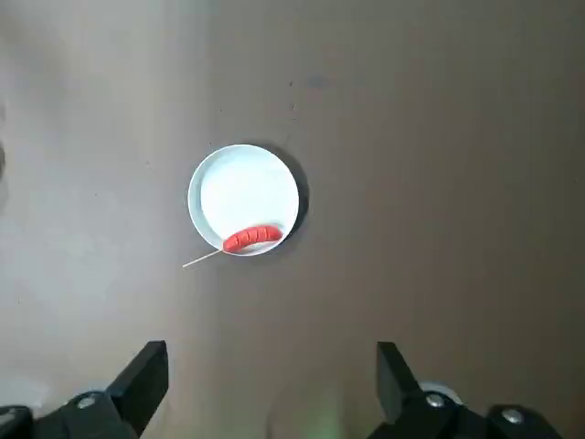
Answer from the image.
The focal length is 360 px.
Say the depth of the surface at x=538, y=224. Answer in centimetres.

The surface at x=538, y=224 sits about 58 centimetres away.

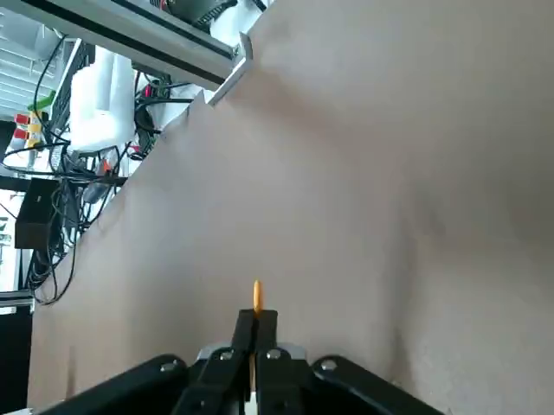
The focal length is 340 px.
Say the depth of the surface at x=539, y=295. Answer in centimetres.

The surface at x=539, y=295 sits about 16 centimetres away.

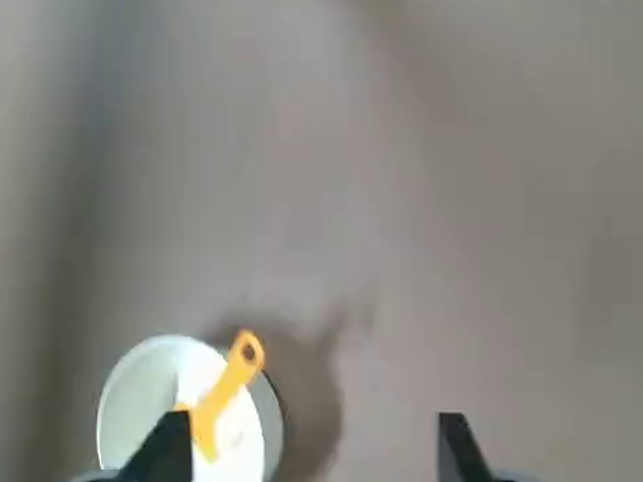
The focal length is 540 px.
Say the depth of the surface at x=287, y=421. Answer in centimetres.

The surface at x=287, y=421 sits about 34 centimetres away.

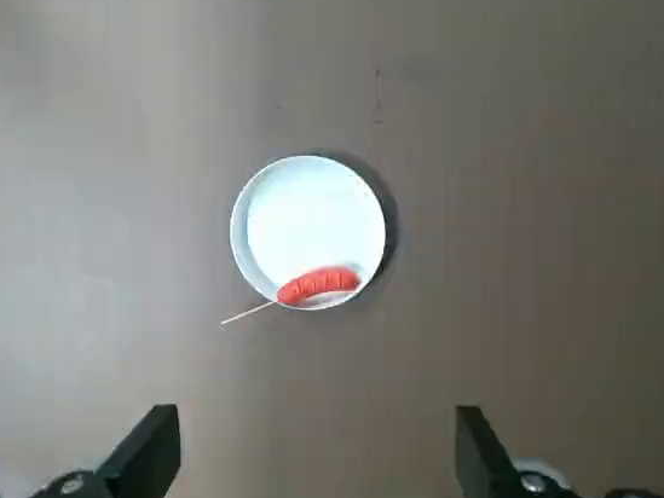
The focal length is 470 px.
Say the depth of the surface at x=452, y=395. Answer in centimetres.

The surface at x=452, y=395 sits about 59 centimetres away.

